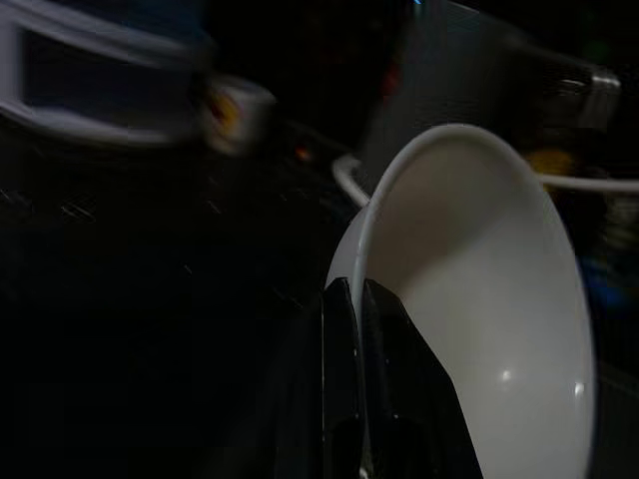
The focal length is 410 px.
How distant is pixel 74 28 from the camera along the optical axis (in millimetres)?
356

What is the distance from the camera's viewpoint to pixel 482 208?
0.541 feet

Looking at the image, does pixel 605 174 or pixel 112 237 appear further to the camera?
pixel 605 174

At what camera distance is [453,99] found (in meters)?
0.366

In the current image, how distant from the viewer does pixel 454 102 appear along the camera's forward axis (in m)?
0.366

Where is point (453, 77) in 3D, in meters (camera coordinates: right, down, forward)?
(0.119, -0.135, 0.361)

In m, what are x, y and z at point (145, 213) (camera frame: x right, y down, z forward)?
(-0.149, -0.014, 0.346)

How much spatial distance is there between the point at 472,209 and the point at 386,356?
0.108 m

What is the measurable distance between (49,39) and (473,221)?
1.358 feet

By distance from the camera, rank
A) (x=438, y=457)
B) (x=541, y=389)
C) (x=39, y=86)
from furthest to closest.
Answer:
(x=39, y=86)
(x=541, y=389)
(x=438, y=457)

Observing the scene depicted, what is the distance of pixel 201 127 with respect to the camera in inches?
19.61

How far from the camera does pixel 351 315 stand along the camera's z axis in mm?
83

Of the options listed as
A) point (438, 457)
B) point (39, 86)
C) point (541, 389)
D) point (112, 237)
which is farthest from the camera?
point (39, 86)

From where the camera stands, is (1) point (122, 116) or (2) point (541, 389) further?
(1) point (122, 116)

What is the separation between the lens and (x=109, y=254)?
11.23 inches

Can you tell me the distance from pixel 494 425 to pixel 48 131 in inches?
17.31

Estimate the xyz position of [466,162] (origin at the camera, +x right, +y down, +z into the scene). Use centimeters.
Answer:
(5.2, -2.4, 14.3)

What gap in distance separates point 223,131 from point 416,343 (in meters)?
0.458

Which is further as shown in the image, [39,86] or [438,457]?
[39,86]

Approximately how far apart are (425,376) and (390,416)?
12 mm

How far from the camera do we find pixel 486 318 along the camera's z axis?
17.7 centimetres

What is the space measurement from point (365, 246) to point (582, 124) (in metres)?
0.399

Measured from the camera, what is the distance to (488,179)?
0.153m
